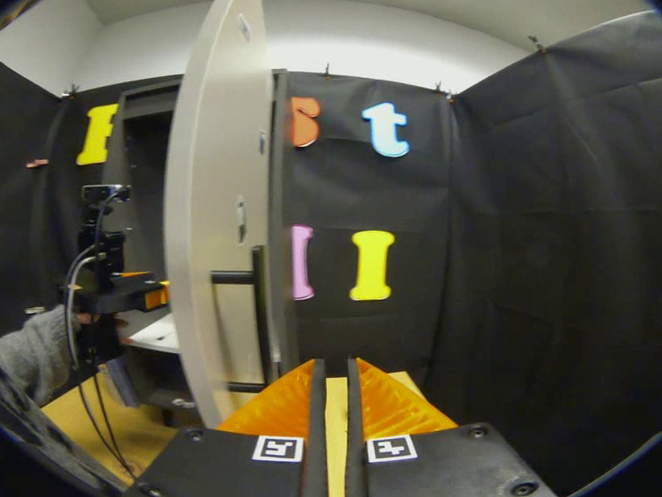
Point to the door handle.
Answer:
[260, 300]

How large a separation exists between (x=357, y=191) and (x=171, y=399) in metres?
0.982

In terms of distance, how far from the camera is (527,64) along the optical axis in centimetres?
61.8

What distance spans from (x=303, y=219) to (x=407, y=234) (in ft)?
1.358

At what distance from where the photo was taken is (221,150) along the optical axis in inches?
7.13

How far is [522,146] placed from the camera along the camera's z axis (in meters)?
0.745

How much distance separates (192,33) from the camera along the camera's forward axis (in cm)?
89.4

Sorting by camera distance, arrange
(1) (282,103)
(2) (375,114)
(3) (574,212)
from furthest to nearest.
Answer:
(2) (375,114) > (3) (574,212) > (1) (282,103)

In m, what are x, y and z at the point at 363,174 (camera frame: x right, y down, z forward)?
(0.123, -0.318, 1.053)

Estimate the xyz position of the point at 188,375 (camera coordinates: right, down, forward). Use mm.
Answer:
(-85, 88, 141)

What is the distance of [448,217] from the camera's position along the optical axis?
1126 millimetres

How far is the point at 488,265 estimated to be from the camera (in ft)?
3.040

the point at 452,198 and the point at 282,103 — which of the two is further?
the point at 452,198

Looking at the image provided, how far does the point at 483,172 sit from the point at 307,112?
733 millimetres

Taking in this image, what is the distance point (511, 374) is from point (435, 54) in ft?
5.670

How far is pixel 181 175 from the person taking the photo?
5.14 inches

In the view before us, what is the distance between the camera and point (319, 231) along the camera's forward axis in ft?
3.404

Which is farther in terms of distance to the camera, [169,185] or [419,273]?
[419,273]

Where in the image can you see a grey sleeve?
(29, 349)

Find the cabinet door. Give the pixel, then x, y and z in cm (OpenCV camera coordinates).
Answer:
(208, 197), at (-7.5, -3.5, 16.1)
